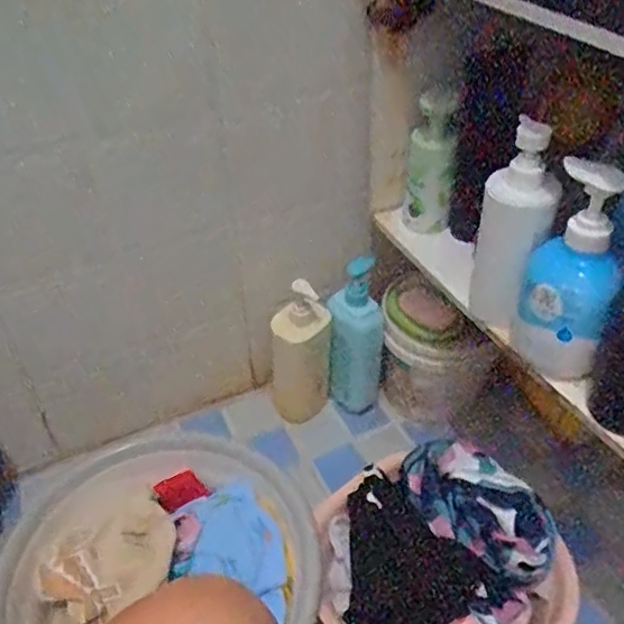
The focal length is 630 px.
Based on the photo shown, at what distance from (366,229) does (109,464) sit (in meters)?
0.455

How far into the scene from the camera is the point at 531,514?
0.682 meters

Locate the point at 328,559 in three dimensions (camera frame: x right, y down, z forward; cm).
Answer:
(1.9, 28.9, 74.2)

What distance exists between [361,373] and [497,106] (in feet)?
1.433

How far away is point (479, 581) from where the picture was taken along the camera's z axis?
664 millimetres

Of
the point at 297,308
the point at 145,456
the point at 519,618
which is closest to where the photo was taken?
the point at 519,618

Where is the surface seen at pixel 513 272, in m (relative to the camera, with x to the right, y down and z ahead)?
(0.203, -0.040, 0.640)

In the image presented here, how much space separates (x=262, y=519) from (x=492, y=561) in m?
0.273

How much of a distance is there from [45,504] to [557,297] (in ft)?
2.076

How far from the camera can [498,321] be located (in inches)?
26.52

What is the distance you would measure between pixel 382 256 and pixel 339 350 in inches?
6.55

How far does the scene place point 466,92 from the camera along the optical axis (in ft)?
2.375

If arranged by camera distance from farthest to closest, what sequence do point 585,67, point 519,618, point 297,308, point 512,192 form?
point 297,308 → point 519,618 → point 512,192 → point 585,67

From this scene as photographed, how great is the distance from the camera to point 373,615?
673 mm

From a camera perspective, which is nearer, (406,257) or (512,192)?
(512,192)

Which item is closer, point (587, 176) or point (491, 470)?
point (587, 176)

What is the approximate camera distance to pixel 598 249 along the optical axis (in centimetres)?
54.5

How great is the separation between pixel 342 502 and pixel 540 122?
48.1cm

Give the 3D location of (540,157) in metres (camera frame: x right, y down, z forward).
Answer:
(0.206, -0.139, 0.573)

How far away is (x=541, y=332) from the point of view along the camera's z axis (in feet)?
1.892

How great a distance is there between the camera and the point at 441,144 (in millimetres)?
754

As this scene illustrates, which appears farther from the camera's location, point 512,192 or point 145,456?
point 145,456

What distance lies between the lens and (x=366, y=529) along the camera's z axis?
0.728 meters
